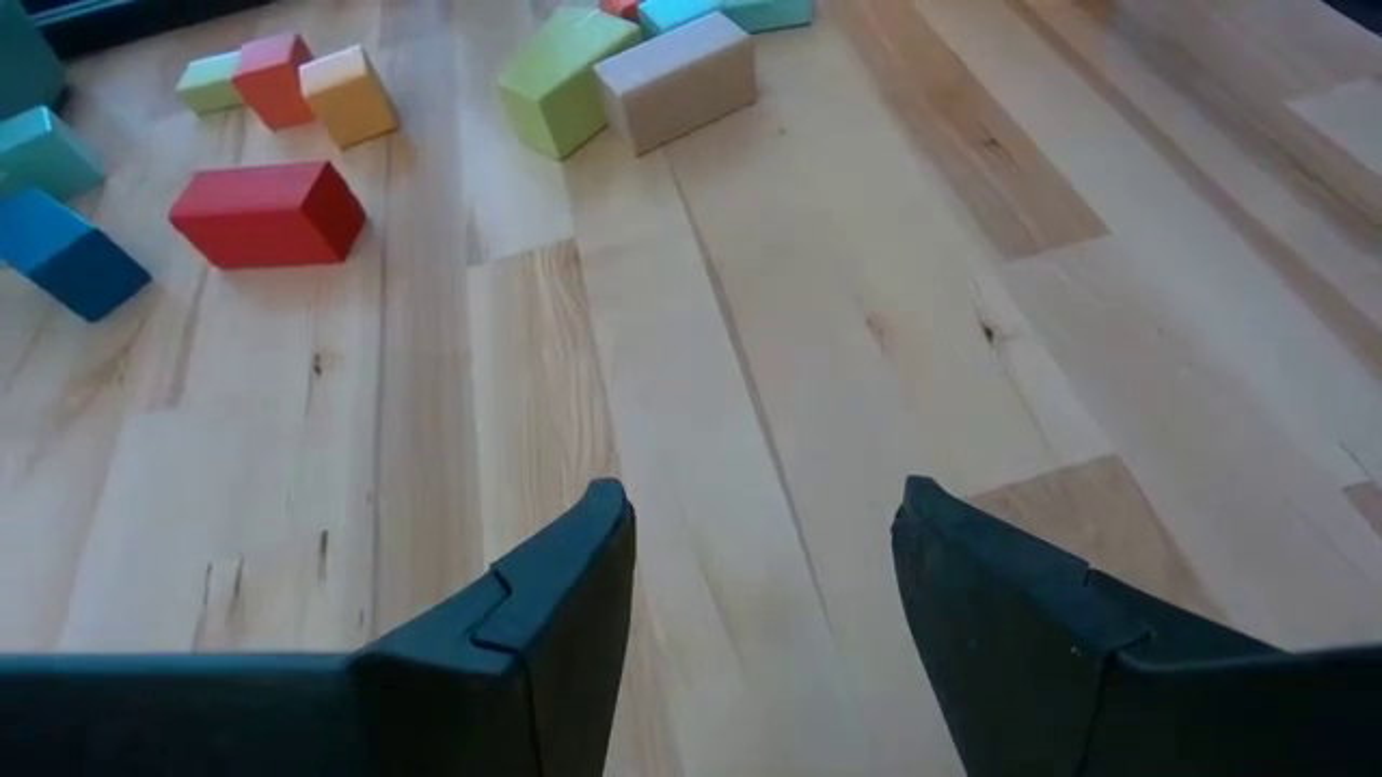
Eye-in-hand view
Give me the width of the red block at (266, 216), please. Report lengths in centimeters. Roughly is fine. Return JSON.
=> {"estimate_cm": 4}
